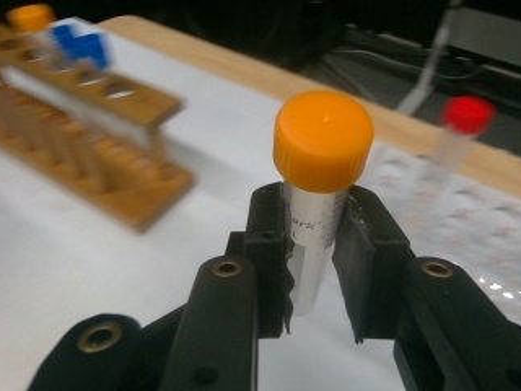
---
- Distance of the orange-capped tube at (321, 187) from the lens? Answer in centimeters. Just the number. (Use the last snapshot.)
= 6.4
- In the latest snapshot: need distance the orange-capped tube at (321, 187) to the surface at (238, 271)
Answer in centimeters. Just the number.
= 2.3
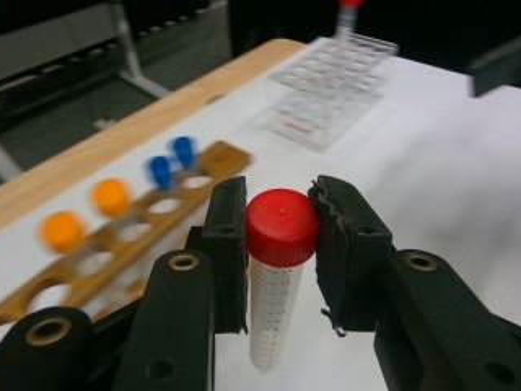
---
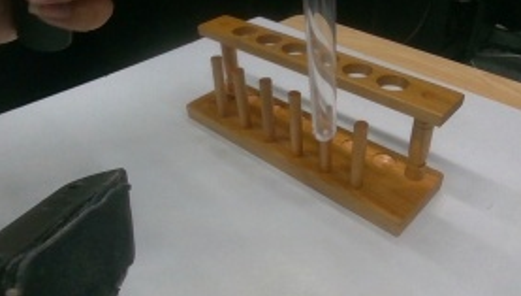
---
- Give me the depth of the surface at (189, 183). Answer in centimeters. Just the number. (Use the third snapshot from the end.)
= 30.0
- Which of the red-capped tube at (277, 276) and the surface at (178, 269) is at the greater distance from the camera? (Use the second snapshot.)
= red-capped tube at (277, 276)
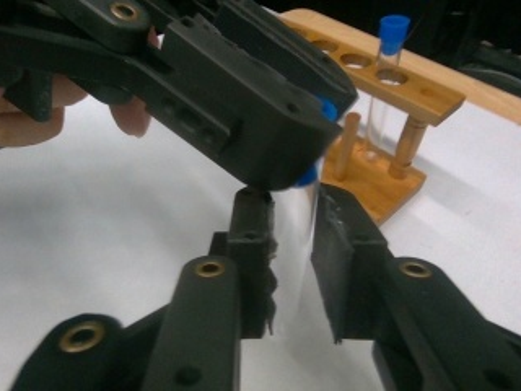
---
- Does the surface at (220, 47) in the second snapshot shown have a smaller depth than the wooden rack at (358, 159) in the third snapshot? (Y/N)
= N.
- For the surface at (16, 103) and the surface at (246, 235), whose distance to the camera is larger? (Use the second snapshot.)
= surface at (16, 103)
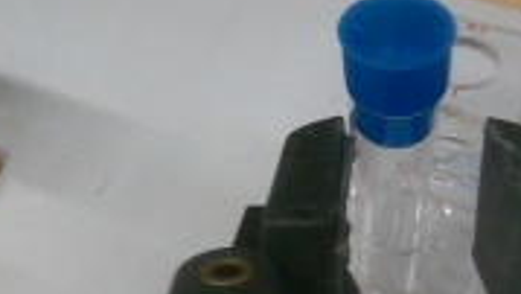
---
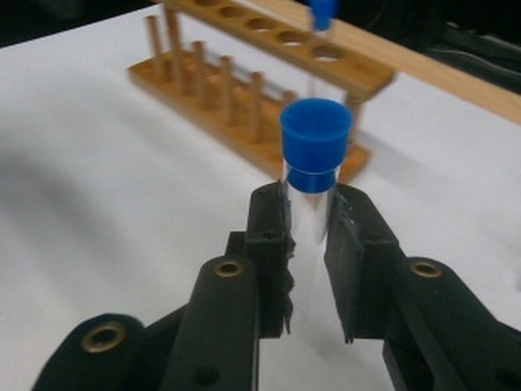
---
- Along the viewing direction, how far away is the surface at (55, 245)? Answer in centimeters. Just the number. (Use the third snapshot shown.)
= 6.4
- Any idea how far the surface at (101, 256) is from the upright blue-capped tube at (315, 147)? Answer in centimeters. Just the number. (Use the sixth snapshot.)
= 20.6
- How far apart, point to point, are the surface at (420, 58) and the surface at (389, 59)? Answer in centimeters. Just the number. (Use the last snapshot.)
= 4.5
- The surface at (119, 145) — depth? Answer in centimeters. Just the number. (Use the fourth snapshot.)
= 31.6
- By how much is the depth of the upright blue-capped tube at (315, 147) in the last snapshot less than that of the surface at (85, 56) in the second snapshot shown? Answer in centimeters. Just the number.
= 193.7
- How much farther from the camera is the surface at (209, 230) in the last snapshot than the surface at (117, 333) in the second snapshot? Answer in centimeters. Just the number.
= 17.8
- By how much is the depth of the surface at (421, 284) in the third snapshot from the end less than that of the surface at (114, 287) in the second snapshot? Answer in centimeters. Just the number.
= 16.5
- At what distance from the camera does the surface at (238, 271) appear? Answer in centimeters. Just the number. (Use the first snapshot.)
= 7.0
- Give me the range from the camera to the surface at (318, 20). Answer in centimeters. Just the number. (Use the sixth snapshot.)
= 21.8
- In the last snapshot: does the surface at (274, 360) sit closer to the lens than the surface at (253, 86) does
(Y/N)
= Y.
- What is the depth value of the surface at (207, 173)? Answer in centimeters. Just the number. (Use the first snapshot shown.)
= 32.4
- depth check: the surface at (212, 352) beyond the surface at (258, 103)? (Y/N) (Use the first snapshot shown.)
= N.
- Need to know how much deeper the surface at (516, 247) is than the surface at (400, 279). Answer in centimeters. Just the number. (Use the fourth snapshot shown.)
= 18.6
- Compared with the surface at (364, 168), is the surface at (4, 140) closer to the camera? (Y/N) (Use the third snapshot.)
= N.
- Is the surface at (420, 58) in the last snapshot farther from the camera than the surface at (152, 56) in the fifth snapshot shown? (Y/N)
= Y.
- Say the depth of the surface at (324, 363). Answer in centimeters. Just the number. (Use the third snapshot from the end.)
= 19.4
